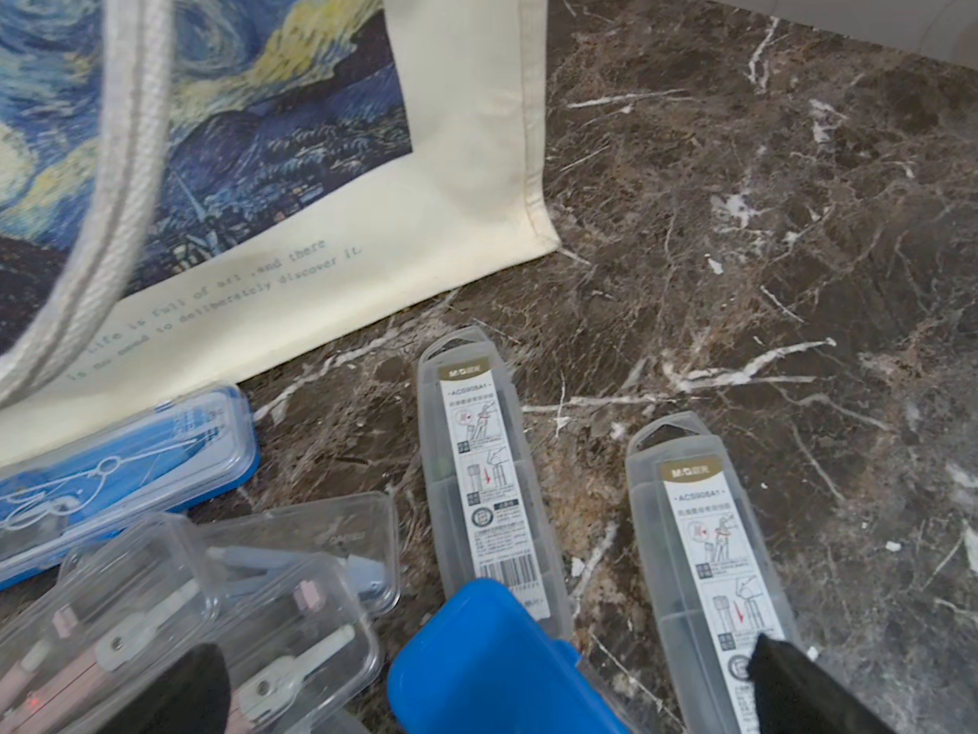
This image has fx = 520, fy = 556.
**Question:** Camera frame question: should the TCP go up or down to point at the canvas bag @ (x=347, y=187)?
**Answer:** up

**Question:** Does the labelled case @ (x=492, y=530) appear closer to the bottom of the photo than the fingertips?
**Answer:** no

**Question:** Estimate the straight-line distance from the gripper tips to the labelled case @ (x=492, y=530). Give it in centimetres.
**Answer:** 10.9

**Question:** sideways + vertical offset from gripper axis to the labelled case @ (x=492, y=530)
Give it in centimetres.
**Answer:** right: 0.1, down: 5.5

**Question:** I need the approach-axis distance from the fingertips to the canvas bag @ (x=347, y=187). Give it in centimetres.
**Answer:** 19.6

